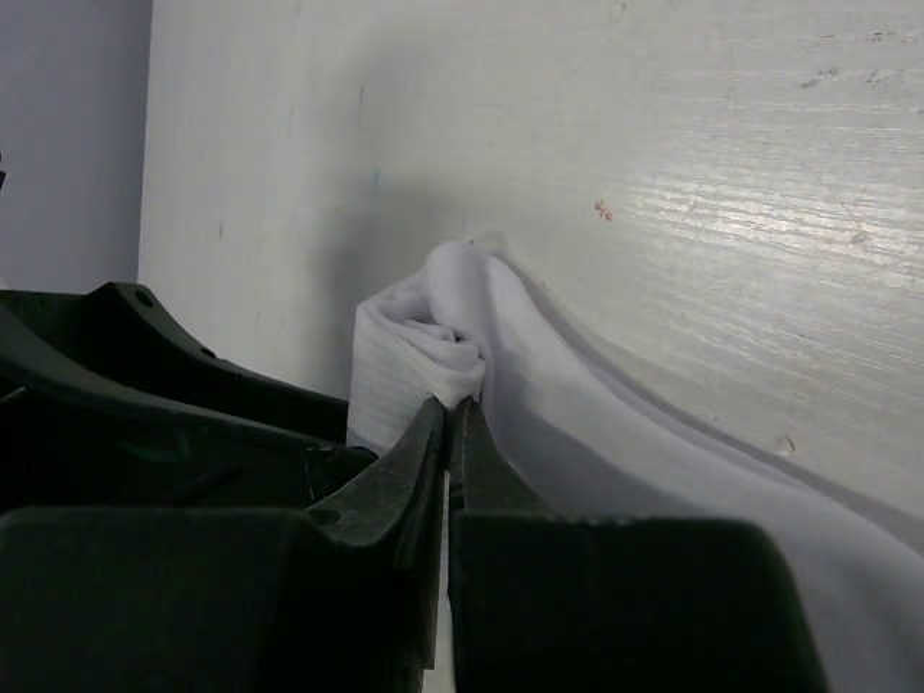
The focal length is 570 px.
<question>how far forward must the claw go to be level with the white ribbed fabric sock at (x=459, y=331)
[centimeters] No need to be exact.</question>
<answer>2</answer>
